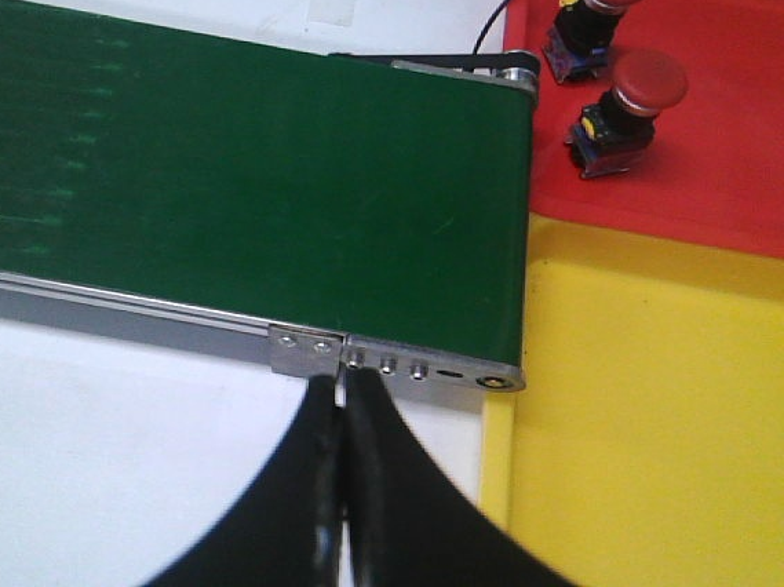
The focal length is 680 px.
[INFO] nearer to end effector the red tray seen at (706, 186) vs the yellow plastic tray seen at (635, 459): The yellow plastic tray.
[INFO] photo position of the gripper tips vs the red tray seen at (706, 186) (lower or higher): Lower.
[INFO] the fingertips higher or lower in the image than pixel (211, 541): Higher.
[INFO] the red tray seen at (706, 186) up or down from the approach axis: Down.
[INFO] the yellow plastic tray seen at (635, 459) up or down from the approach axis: Down.
